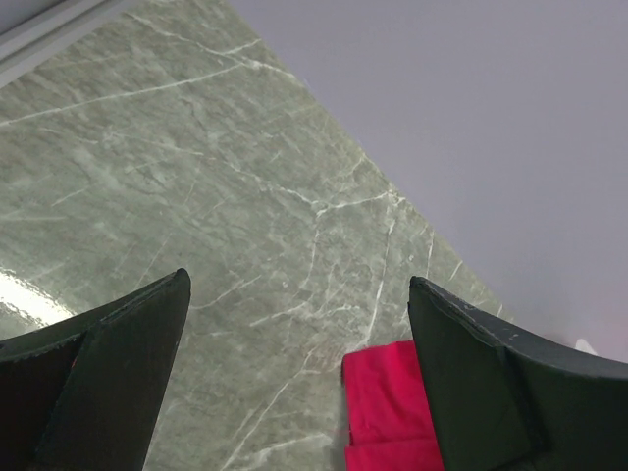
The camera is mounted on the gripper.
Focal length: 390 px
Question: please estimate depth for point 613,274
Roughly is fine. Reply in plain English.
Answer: The distance from the camera to point 613,274 is 61 centimetres.

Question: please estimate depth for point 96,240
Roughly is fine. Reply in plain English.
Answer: The distance from the camera to point 96,240 is 34 centimetres.

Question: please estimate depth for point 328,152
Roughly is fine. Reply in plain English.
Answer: The distance from the camera to point 328,152 is 56 centimetres.

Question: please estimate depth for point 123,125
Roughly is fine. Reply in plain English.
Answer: The distance from the camera to point 123,125 is 38 centimetres.

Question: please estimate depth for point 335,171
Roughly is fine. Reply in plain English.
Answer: The distance from the camera to point 335,171 is 56 centimetres.

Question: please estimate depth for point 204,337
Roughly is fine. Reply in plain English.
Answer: The distance from the camera to point 204,337 is 38 centimetres.

